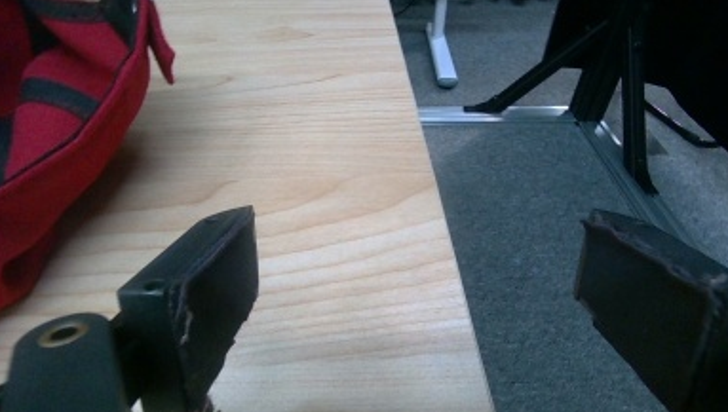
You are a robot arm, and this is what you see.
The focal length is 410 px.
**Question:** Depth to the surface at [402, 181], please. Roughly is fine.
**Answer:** roughly 185 millimeters

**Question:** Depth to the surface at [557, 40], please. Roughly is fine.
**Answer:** roughly 1209 millimeters

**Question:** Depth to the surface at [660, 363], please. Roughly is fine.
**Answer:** roughly 69 millimeters

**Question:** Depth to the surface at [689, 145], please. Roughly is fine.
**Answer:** roughly 1203 millimeters

